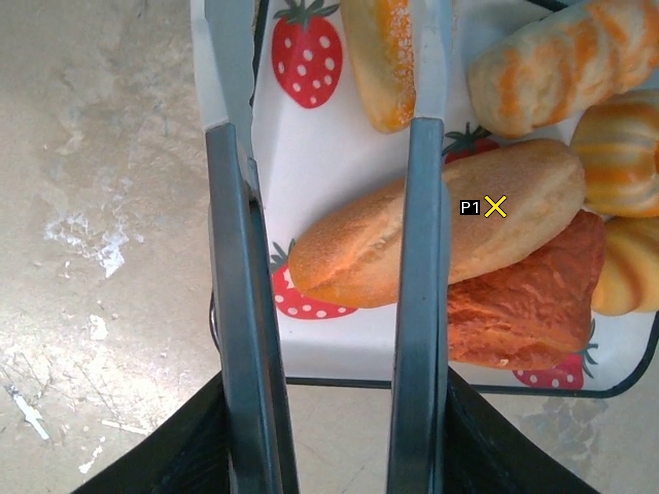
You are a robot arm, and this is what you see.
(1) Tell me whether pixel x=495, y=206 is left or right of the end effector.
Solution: Right.
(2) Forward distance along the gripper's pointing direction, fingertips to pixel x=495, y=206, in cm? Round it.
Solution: 14 centimeters.
